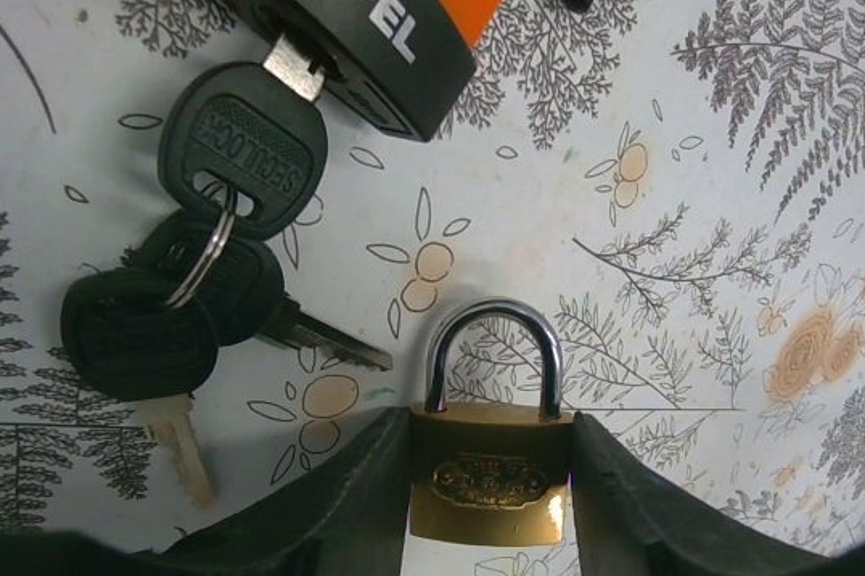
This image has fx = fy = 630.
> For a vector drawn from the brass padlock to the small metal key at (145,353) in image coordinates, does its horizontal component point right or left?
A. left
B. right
A. left
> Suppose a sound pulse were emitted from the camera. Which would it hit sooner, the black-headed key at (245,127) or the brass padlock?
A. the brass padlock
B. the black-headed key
B. the black-headed key
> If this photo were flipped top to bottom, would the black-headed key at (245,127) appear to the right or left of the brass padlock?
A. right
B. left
B. left
